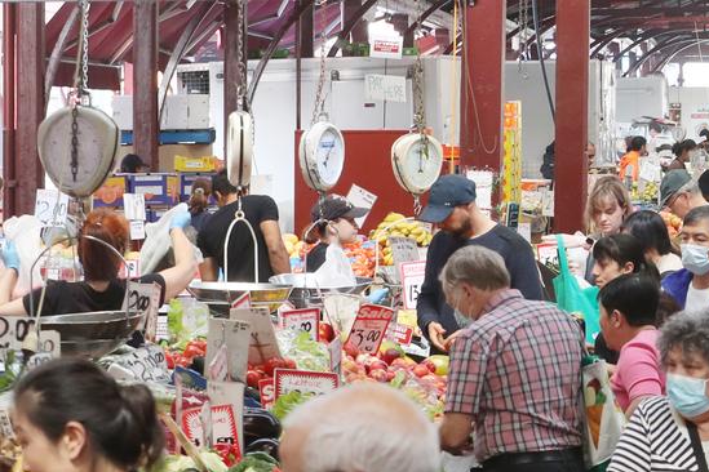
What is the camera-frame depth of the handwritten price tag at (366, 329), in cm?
1826.6
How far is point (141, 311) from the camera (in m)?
13.922
